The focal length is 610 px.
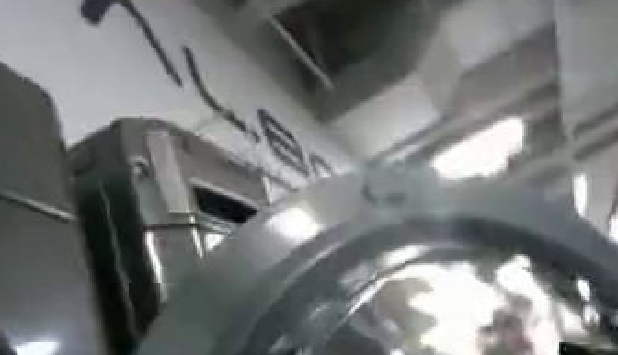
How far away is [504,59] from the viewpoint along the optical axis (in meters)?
6.23

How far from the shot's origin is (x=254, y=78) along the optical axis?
170.70 inches

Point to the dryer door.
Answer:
(442, 313)

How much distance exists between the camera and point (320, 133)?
533.4 centimetres

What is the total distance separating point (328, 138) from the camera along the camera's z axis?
5551 mm

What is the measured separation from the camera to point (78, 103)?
2.21 metres

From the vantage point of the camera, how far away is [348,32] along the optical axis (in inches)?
224.69

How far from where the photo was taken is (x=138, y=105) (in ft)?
8.55

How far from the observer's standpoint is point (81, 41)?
8.033ft
